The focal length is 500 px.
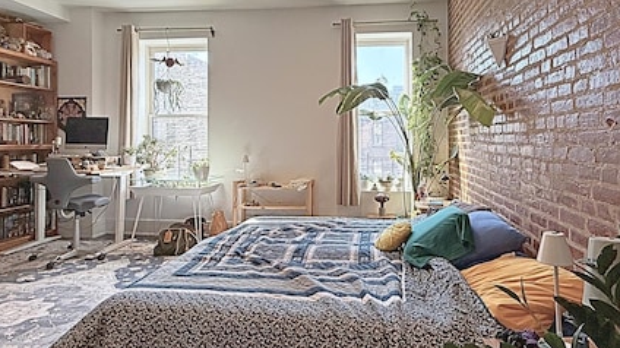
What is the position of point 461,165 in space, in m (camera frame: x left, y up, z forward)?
(-1.43, 0.08, 4.61)

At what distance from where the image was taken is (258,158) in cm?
570

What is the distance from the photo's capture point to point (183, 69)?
5962mm

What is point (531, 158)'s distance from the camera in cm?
246

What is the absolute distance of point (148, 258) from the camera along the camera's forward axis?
4.94m

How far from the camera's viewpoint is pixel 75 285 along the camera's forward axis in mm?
4088

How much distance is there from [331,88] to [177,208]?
7.37 ft

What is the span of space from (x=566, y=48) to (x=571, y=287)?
0.96 meters

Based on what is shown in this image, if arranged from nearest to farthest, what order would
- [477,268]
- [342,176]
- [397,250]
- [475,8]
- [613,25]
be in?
[613,25] → [477,268] → [397,250] → [475,8] → [342,176]

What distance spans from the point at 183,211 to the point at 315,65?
2.26 m

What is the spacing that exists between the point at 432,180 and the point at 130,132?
340 cm

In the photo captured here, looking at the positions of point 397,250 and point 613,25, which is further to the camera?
point 397,250

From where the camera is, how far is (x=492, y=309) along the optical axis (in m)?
1.79

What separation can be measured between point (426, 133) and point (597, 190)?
11.1ft

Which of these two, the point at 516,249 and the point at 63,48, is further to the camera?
the point at 63,48

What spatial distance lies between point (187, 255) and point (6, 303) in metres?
1.82

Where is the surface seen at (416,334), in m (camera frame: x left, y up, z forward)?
(-0.37, -0.55, 1.75)

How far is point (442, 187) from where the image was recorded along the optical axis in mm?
5164

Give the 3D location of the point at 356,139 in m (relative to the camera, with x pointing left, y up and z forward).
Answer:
(-0.50, 0.37, 5.34)

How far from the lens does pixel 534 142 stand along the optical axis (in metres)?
2.41

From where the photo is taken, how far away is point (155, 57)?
602 cm

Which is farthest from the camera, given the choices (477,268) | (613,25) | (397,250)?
(397,250)

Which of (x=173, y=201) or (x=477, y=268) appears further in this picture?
(x=173, y=201)
